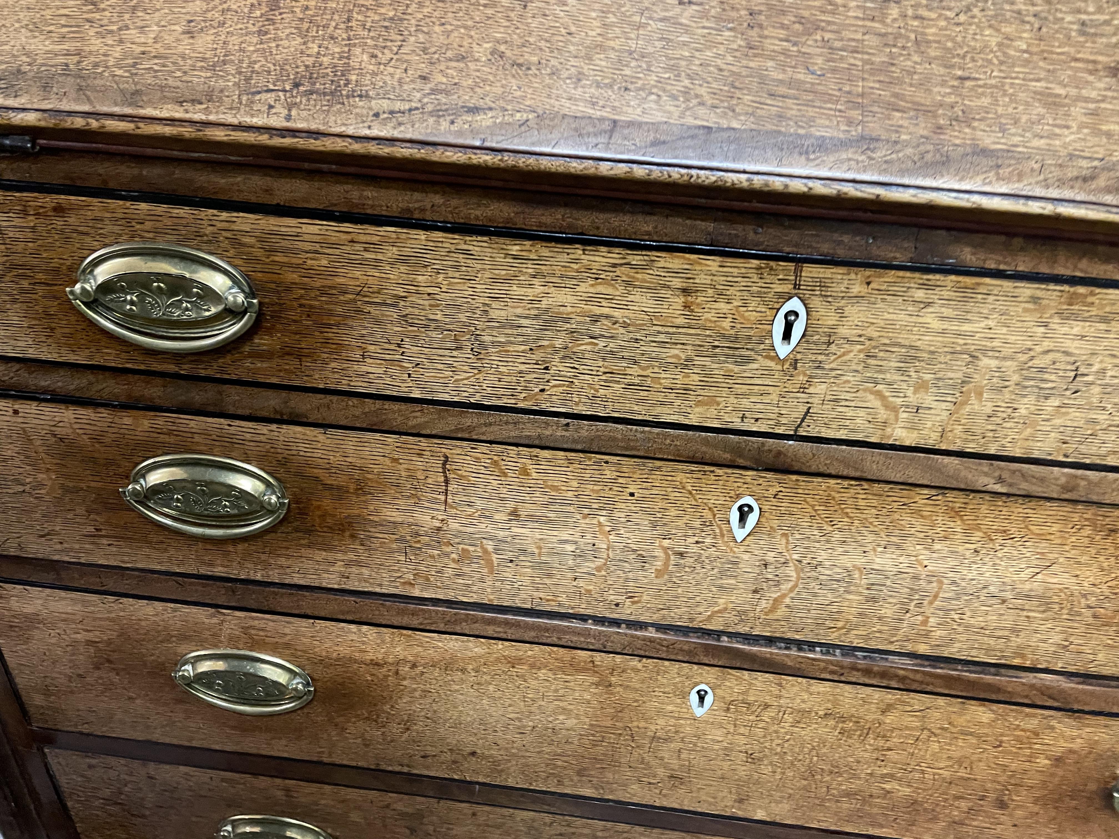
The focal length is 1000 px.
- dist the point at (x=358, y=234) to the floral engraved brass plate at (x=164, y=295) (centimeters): 10.2
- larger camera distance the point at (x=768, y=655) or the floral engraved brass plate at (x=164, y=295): point at (x=768, y=655)
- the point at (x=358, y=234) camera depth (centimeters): 48.0
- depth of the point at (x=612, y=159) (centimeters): 44.8
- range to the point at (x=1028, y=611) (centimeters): 53.2
